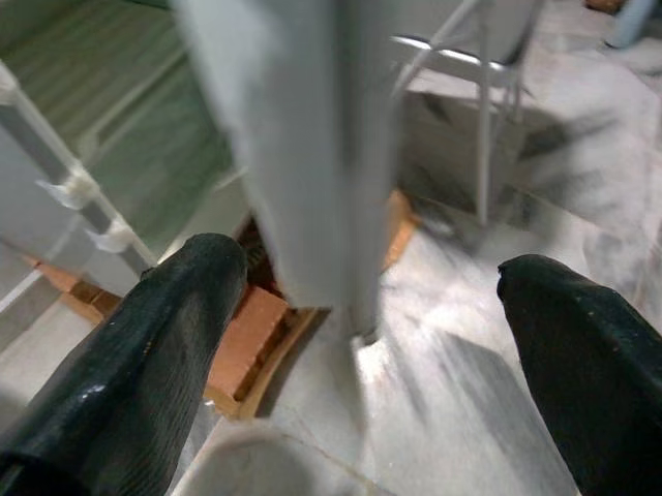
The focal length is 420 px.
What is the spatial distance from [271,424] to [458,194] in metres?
0.652

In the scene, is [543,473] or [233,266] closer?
[233,266]

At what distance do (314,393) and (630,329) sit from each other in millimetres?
755

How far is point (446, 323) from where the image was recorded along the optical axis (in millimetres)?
829

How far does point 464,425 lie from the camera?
2.402 feet

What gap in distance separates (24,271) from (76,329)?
152 millimetres

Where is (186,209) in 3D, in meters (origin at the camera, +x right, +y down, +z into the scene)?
(-0.169, -0.040, 0.491)

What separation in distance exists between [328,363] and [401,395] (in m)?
0.147

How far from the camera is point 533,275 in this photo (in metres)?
0.088

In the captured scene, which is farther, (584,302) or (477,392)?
(477,392)

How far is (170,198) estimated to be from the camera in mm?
465

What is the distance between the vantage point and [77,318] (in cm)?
88.0

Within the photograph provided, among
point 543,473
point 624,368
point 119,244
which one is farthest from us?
point 543,473

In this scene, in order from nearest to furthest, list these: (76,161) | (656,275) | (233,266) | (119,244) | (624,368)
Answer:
(624,368) < (233,266) < (76,161) < (119,244) < (656,275)

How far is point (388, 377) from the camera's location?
2.558 ft

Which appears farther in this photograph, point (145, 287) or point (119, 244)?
point (119, 244)

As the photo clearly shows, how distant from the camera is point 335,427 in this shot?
738 millimetres

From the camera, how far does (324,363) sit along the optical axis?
79.7cm

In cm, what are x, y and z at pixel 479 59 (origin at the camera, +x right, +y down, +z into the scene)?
(24.0, -29.5, 66.6)

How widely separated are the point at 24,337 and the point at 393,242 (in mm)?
801

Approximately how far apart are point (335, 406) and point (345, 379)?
0.051 metres

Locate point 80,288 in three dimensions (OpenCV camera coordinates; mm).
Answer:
(-430, 78, 716)

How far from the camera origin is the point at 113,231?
0.424m
